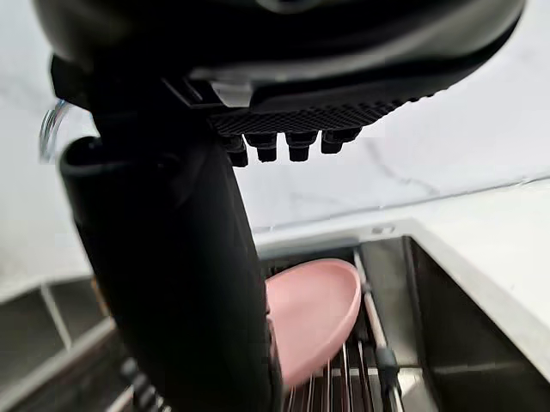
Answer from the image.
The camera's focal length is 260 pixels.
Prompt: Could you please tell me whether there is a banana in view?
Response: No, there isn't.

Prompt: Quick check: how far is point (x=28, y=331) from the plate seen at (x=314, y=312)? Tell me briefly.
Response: Best guess: 621 millimetres.

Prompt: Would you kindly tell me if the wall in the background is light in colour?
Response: Yes, the wall in the background is white with faint grey markings.

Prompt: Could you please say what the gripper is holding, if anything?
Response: The gripper does not appear to be holding anything.

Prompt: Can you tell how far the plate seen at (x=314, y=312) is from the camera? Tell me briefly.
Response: The plate seen at (x=314, y=312) sits about 251 millimetres away.

